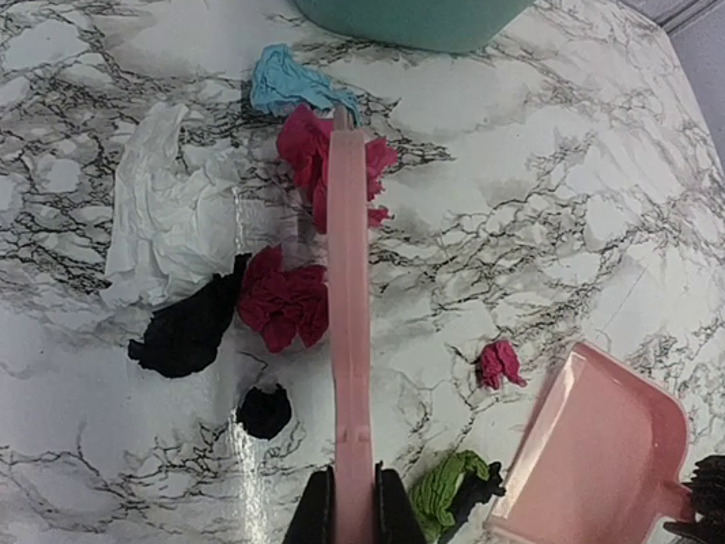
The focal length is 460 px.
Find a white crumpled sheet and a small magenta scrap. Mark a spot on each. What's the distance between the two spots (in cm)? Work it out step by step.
White crumpled sheet: pixel (166, 203), depth ≈ 23.6 cm
Small magenta scrap: pixel (499, 362), depth ≈ 27.7 cm
Offset across the image ≈ 21.8 cm
Depth offset = 27.7 - 23.6 = 4.1 cm
Straight-line distance = √(offset across the image² + depth offset²) = √(21.8² + 4.1²) = 22.2 cm
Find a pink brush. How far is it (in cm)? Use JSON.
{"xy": [348, 325], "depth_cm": 10.6}
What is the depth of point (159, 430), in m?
0.205
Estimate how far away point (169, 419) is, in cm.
20.9
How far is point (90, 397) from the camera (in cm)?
19.6
